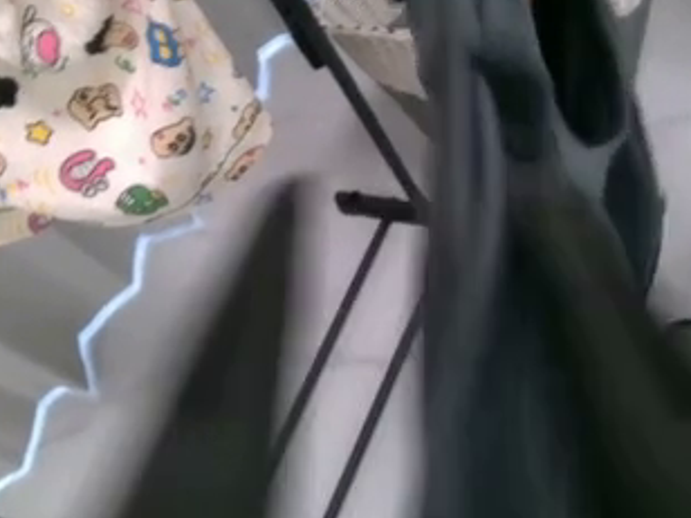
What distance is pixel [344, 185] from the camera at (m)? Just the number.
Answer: 1.51
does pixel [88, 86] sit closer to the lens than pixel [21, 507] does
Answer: Yes.
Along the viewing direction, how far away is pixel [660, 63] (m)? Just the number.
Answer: 1.35
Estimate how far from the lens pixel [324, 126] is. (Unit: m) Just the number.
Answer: 1.62
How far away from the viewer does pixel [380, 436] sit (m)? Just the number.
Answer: 1.21
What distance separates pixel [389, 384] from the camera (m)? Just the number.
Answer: 1.25
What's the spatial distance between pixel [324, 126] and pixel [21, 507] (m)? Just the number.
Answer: 0.99
